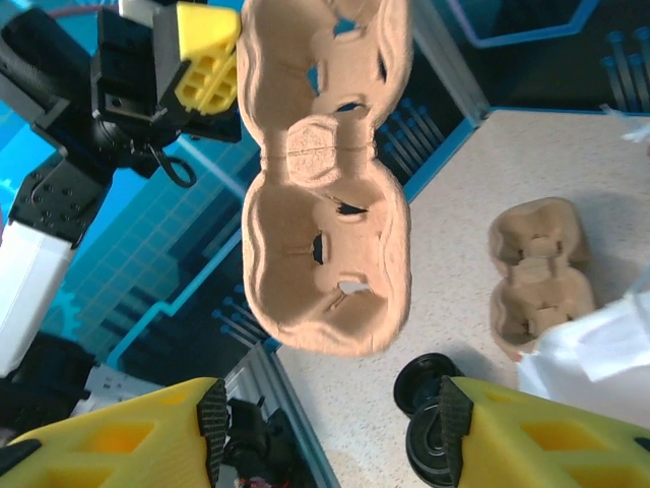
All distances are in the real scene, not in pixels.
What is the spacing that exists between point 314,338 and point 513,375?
15.04 inches

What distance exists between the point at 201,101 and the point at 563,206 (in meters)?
0.440

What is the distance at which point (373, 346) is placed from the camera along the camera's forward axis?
194 millimetres

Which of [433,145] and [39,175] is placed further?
[433,145]

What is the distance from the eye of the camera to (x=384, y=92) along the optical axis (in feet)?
0.599

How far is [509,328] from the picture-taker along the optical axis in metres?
0.453

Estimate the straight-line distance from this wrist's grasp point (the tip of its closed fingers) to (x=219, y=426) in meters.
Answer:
0.026

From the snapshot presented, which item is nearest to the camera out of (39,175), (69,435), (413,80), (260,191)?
(69,435)

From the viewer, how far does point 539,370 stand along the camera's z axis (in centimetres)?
23.1

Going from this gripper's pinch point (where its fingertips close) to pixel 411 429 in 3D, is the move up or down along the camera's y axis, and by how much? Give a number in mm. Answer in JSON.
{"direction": "down", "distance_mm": 150}

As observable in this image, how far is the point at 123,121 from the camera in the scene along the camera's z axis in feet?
0.865

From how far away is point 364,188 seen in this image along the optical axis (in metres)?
0.203

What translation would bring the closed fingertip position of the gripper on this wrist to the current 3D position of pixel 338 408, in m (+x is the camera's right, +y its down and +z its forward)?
(0.018, 0.224, 0.548)

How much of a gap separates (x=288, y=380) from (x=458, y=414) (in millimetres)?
726

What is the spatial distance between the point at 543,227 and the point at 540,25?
347 mm

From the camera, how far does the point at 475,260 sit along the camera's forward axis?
63.9 centimetres

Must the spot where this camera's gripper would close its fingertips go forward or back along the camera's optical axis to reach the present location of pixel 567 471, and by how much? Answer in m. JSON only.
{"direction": "back", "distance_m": 0.037}

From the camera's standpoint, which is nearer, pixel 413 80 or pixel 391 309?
pixel 391 309

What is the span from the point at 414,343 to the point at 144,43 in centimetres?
52.6

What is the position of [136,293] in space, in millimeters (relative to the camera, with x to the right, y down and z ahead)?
(-373, 89, 777)

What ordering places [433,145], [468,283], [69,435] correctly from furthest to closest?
[433,145], [468,283], [69,435]

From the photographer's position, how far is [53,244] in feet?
1.155

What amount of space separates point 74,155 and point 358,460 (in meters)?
0.513

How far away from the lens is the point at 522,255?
529 millimetres

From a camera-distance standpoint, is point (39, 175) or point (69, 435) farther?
point (39, 175)

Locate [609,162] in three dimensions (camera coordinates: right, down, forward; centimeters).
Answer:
(42.0, -12.7, 58.3)

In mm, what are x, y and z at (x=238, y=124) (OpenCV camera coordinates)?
(-69, -96, 308)
